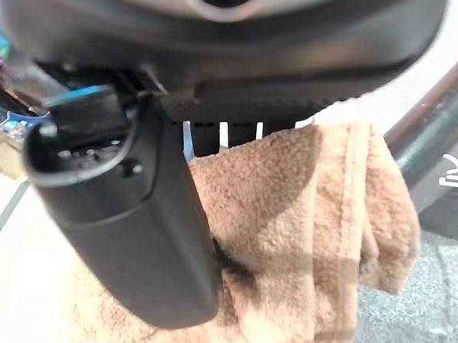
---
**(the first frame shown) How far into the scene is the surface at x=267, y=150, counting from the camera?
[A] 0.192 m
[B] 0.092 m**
[B]

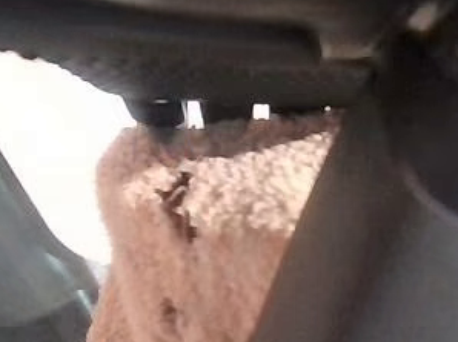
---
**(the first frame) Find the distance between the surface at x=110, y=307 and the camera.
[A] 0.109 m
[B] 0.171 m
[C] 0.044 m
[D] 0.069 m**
[A]

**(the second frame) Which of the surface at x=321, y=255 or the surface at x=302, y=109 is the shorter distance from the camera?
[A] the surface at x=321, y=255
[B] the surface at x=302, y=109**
[A]

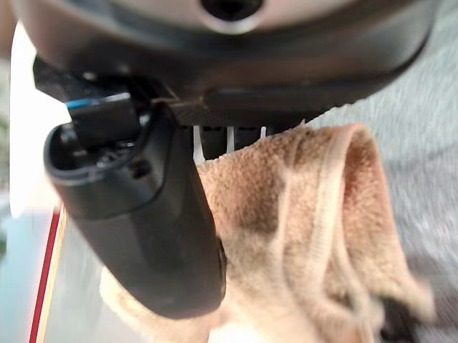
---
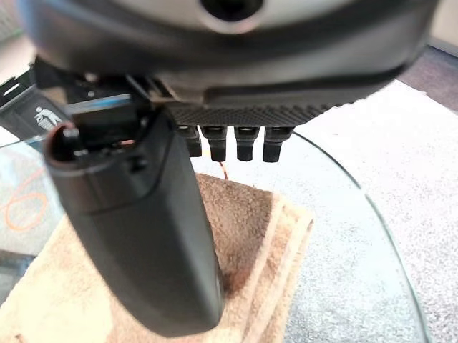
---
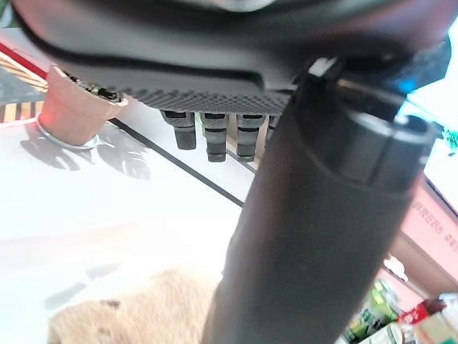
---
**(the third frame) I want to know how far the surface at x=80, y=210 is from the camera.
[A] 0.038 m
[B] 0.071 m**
[B]

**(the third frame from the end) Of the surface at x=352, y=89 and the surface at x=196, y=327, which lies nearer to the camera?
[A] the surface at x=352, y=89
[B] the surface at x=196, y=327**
[A]

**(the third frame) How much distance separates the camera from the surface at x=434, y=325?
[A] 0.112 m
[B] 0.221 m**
[A]

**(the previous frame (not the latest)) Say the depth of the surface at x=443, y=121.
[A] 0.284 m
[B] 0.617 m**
[B]

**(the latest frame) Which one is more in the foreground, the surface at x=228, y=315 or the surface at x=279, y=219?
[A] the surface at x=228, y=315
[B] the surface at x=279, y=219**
[B]

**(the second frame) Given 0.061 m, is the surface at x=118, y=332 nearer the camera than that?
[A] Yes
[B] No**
[B]

